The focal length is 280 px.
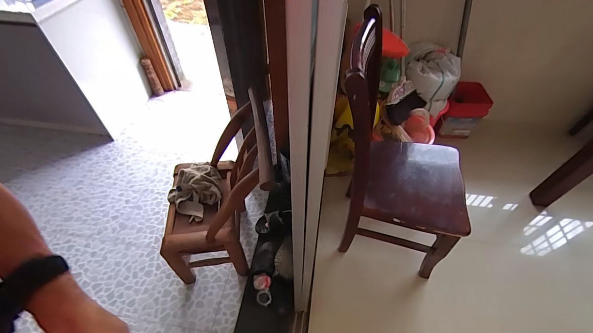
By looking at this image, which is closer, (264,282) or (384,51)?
(264,282)

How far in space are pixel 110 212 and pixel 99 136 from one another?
2.336ft

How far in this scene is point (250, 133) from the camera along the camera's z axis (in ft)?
3.44

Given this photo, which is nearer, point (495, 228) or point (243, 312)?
point (243, 312)

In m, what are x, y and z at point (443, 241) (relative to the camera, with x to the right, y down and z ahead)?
(0.593, 0.304, 1.143)

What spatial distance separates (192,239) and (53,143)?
1.66 meters

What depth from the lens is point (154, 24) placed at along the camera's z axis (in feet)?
7.09

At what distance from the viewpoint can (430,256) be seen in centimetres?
119.7

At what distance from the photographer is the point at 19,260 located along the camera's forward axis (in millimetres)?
346

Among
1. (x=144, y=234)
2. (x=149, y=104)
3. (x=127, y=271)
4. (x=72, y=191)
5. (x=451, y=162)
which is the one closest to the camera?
(x=451, y=162)

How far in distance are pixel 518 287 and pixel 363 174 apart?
1.07 m

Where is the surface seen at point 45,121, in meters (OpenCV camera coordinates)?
(-1.761, -0.318, 1.988)

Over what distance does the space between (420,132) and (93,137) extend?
224.0 cm

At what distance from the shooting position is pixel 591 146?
1307 mm

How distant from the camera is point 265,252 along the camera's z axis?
4.541 ft

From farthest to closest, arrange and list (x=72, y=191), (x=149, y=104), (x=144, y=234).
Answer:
1. (x=149, y=104)
2. (x=72, y=191)
3. (x=144, y=234)

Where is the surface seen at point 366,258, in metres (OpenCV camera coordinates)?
(0.364, 0.480, 1.483)

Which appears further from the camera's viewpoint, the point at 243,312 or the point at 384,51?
the point at 384,51

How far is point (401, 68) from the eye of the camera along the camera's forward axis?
1.68 m

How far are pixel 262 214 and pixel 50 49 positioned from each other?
1469 mm

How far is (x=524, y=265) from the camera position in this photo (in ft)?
5.20

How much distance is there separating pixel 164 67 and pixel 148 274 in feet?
5.70

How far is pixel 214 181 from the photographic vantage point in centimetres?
123.7
